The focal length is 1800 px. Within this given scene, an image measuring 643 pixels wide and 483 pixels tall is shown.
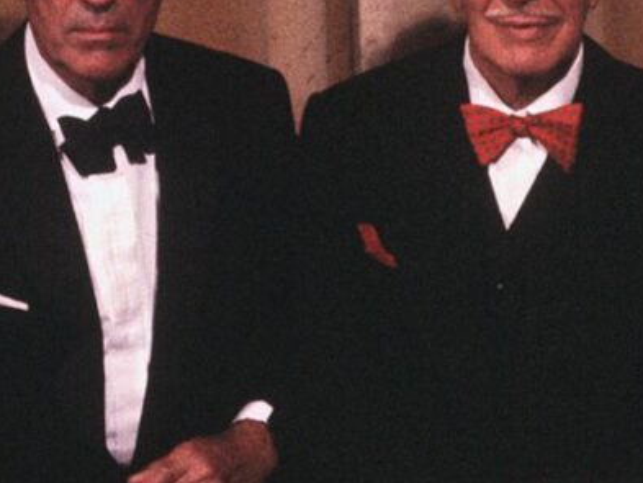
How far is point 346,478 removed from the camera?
245 centimetres

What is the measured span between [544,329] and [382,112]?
1.30ft

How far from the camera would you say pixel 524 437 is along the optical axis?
2.44 metres

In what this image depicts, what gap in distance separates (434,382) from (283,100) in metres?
0.48

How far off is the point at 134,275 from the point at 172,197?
0.39 feet

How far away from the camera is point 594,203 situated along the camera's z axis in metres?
2.45

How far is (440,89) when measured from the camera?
2.55 meters

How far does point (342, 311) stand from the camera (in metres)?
2.51

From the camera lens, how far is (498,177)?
8.32 feet

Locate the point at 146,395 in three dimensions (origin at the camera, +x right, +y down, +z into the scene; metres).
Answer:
(-0.24, 0.21, 2.46)

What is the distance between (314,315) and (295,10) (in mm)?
754

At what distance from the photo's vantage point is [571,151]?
2.45 meters

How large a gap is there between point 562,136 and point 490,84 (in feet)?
0.48

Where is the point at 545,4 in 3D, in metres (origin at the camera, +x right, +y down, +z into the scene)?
(0.30, -0.32, 2.43)

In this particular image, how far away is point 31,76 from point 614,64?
817 mm

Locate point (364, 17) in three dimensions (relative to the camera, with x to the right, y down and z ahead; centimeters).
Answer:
(7, -38, 304)

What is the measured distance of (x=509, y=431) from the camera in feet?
8.04

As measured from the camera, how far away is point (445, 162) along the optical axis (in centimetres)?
250
